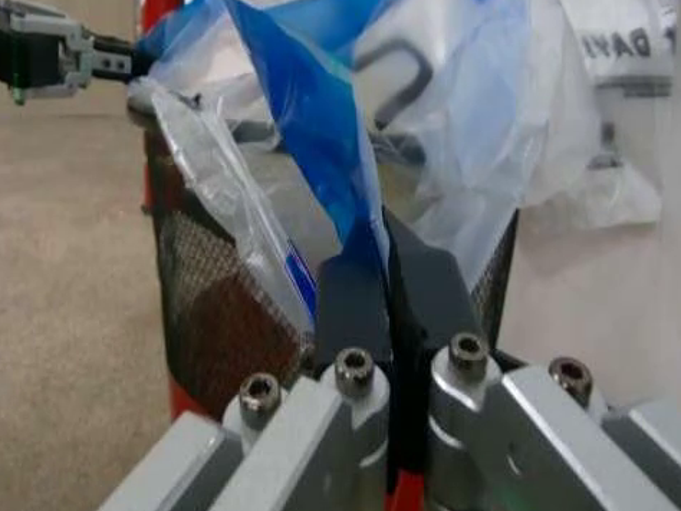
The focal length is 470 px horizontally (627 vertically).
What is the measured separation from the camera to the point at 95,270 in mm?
752

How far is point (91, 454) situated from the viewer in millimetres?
426

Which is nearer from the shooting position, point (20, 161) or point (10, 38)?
point (10, 38)

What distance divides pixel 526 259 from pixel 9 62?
1.582ft

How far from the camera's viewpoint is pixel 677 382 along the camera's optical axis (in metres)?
0.435

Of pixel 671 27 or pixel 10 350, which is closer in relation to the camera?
pixel 671 27

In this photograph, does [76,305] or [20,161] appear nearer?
[76,305]

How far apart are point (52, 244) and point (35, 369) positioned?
0.365 m

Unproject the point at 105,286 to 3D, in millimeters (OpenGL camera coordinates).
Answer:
(-364, -36, -712)

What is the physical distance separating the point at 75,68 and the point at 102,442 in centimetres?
26.9

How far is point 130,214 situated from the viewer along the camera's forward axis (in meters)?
1.010

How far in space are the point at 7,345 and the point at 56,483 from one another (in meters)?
0.231

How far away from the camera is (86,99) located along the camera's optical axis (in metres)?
2.035

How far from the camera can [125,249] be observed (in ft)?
2.769

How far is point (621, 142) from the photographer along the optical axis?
15.46 inches

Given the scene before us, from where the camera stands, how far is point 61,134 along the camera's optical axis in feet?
5.401

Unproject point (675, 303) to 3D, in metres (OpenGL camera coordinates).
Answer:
(0.304, -0.033, -0.428)
